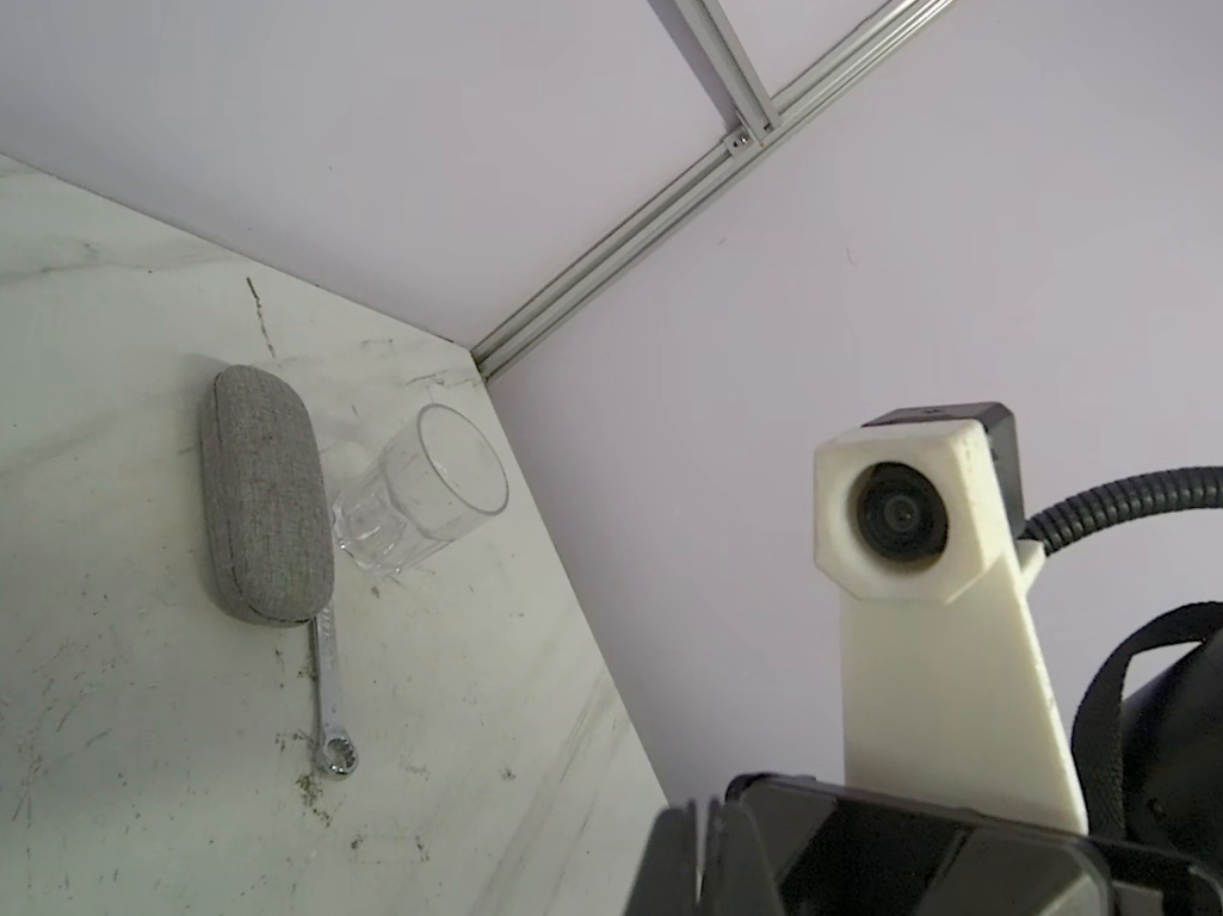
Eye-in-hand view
The grey fabric case near (264, 513) would end up on which side, right or left, if the picture were turned through 180°?
Answer:
right
Which way should the gripper drift, left or right, to steer clear of the grey fabric case near (264, 513)?
Answer:
right
